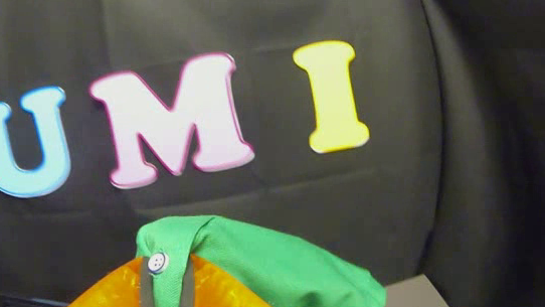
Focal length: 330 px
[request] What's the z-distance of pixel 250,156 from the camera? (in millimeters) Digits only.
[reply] 796
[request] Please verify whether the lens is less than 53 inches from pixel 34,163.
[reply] yes
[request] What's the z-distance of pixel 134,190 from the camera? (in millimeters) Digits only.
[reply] 748
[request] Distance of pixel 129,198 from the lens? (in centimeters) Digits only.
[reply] 74.8
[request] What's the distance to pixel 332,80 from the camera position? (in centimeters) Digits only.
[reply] 80.5
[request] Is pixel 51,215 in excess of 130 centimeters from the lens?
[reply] no
